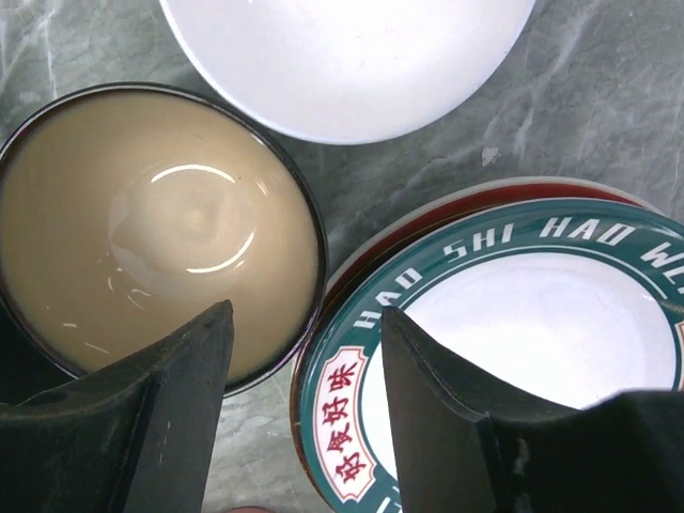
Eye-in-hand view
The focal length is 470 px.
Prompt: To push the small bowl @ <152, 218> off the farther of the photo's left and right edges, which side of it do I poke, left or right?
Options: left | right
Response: left

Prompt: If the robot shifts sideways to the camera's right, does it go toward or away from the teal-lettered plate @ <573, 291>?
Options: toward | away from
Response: toward

